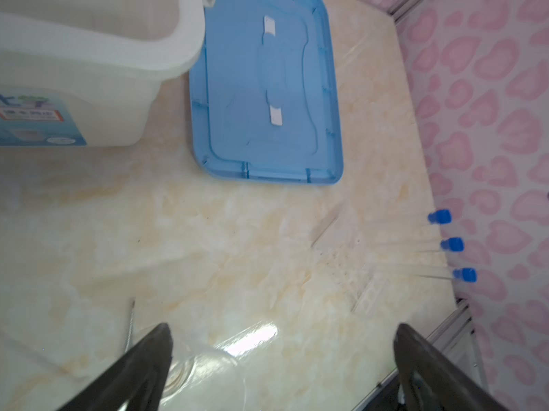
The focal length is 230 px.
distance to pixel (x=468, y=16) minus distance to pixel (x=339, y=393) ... 0.15 m
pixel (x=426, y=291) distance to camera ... 0.49 m
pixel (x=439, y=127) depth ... 0.58 m
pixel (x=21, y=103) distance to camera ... 0.13 m
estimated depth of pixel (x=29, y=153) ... 0.21 m
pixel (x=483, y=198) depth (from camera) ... 0.52 m
